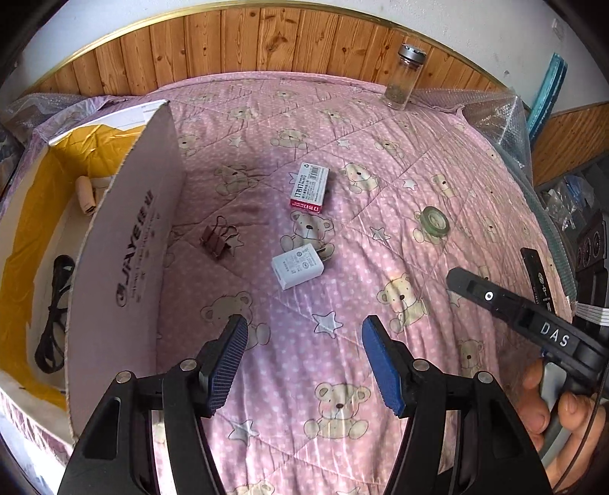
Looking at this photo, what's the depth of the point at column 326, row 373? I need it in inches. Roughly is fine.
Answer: 8 in.
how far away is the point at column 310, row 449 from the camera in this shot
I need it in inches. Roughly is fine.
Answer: 6 in.
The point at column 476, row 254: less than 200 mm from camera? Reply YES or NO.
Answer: NO.
